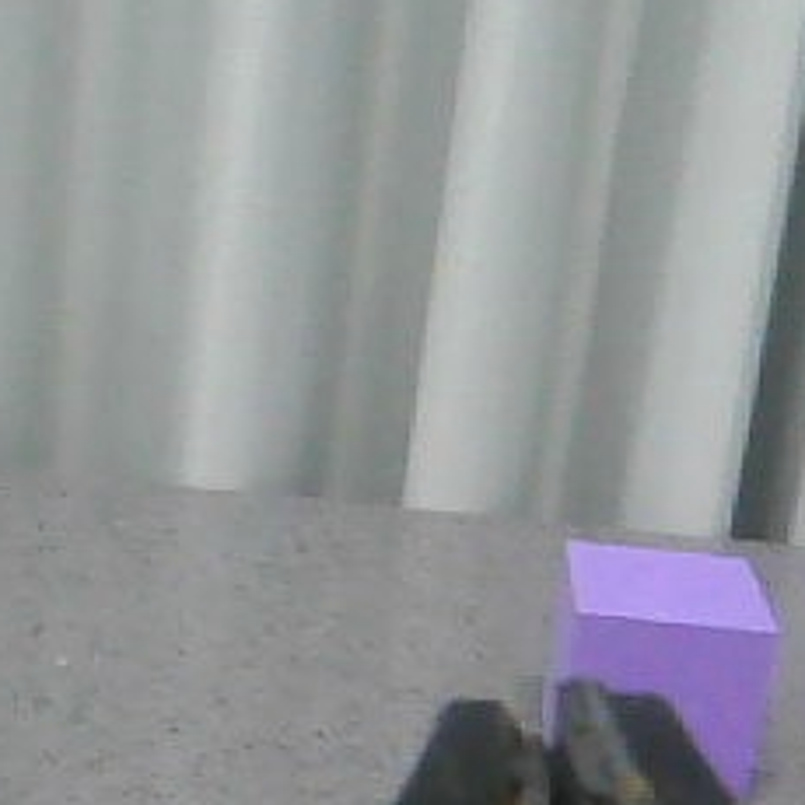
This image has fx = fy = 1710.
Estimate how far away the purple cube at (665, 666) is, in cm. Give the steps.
Physical size ~ 6.5 cm
Edges: (557, 652), (772, 681)
Size in pixels = sqrt((772 - 557)**2 + (681 - 652)**2) = 217 px
Depth = focal length * physical size / size in pixels = 1710 * 6.5 / 217 = 51.2 cm
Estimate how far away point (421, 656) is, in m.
0.601
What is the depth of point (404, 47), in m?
0.728
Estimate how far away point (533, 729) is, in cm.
55.7
